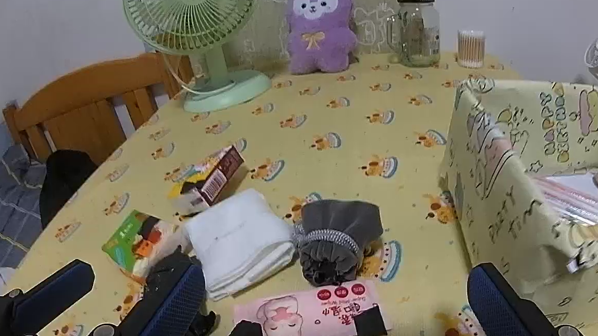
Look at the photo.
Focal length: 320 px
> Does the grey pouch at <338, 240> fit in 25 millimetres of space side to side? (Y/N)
N
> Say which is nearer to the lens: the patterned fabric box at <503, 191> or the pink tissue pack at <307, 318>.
The patterned fabric box
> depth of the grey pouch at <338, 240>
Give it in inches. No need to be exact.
Around 7 inches
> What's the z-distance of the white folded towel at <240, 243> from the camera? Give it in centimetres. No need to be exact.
Around 21 centimetres
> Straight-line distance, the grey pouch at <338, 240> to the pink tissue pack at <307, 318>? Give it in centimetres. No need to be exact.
Around 5 centimetres
